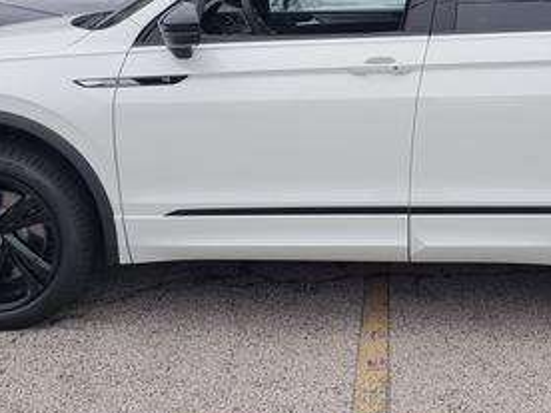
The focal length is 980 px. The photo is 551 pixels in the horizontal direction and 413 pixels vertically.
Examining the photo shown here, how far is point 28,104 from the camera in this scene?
3.97 metres

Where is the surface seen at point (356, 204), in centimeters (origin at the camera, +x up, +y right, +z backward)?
(1, 32, -387)

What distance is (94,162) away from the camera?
3.99 meters

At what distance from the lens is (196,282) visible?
476 centimetres

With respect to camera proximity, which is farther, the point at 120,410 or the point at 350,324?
the point at 350,324

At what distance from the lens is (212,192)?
155 inches

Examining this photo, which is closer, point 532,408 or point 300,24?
point 532,408

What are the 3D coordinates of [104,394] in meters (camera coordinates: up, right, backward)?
(-0.67, -0.60, -3.68)

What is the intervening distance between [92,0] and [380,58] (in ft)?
13.3

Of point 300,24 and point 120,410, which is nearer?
point 120,410

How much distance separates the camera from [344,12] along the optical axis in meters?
4.35

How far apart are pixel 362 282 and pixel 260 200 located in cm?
100

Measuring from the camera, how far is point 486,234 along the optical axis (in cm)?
381

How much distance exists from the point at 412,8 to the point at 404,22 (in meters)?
0.06

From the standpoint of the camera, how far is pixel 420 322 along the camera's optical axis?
422cm

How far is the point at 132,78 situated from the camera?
391cm

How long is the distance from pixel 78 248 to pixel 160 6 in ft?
3.35

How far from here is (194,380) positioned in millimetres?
3766

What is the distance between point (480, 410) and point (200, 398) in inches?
39.2

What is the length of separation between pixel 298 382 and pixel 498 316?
3.41 feet

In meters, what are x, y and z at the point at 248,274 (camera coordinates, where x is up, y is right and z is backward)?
(-0.32, -0.12, -4.84)
